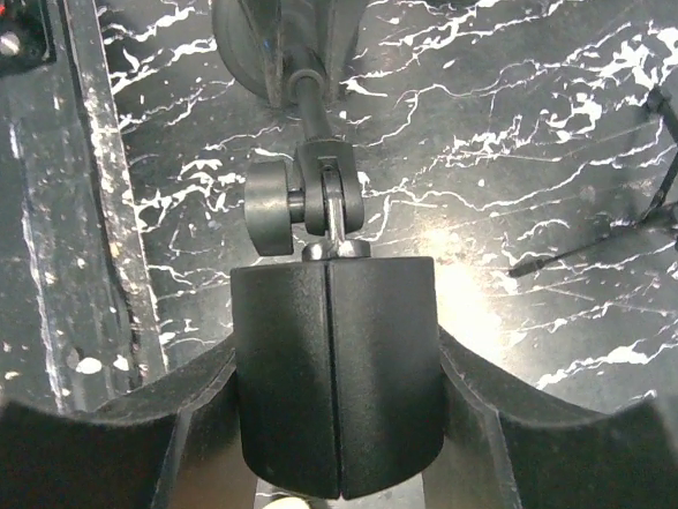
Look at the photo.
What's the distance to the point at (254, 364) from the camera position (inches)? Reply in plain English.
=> Maybe 3.8 in.
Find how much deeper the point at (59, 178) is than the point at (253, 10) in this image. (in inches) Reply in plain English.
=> Depth difference is 8.6 in.
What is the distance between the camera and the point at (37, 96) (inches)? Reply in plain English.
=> Roughly 16.6 in from the viewpoint.
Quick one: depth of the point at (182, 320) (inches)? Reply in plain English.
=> The camera is 15.1 in from the point at (182, 320).
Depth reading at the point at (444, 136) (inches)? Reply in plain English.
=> It's 14.4 in away.
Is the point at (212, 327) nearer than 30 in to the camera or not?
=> Yes.
